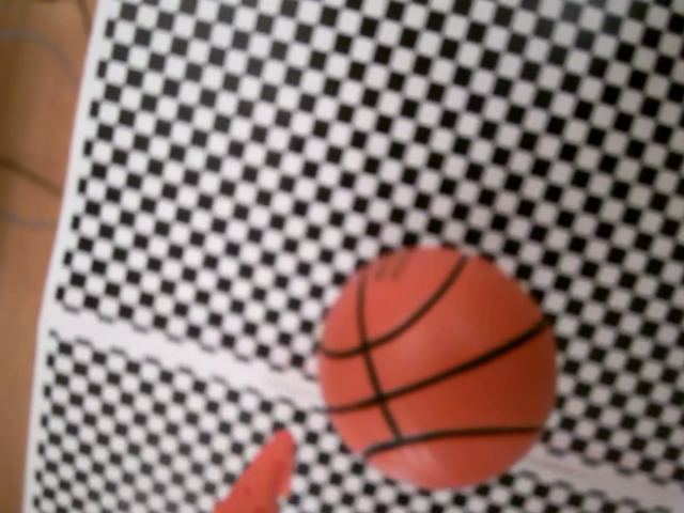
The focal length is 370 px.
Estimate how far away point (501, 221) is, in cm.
12.5
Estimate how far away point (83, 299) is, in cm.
13.6
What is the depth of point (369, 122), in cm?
12.1
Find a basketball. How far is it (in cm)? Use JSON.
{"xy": [438, 369], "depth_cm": 7.4}
